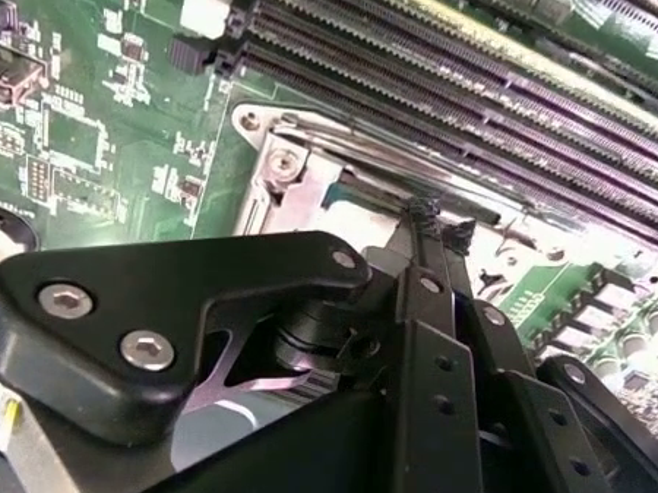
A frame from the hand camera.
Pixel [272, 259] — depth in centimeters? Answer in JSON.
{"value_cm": 10.4}

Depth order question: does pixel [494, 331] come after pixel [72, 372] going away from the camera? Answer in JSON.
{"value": true}

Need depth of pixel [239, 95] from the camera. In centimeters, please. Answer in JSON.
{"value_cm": 15.4}

